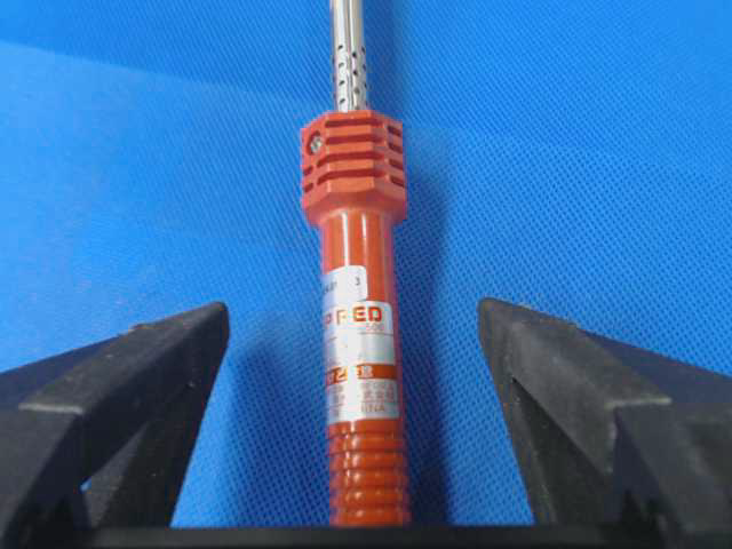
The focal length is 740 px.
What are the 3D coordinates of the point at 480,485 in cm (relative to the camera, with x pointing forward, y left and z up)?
(15.2, -2.5, -4.1)

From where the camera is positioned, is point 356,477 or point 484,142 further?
point 484,142

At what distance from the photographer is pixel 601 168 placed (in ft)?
0.580

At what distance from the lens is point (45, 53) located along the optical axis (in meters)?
0.206

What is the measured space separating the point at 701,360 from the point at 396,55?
105 millimetres

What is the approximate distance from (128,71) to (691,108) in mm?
145

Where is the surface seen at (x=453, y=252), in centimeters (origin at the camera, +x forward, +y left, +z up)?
(17.2, -2.1, 0.8)

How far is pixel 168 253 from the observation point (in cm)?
17.9

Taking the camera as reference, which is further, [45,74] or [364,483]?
[45,74]

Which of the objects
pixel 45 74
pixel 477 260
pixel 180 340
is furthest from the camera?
pixel 45 74

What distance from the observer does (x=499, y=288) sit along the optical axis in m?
0.168

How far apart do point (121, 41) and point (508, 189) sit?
4.48 inches

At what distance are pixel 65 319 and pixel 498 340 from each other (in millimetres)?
100

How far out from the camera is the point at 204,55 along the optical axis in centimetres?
20.0

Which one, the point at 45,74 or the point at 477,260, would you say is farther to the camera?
the point at 45,74

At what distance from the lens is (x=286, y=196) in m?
0.182

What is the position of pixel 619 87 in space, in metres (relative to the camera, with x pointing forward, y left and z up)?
(0.185, -0.064, 0.049)

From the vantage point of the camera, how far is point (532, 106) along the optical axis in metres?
0.185

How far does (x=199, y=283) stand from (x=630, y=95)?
115 mm

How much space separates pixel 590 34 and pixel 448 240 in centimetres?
6.9

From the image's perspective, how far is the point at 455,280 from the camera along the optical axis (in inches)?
6.67

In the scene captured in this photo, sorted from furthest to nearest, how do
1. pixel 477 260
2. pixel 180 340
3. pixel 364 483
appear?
pixel 477 260, pixel 364 483, pixel 180 340

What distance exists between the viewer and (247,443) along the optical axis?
0.524 feet
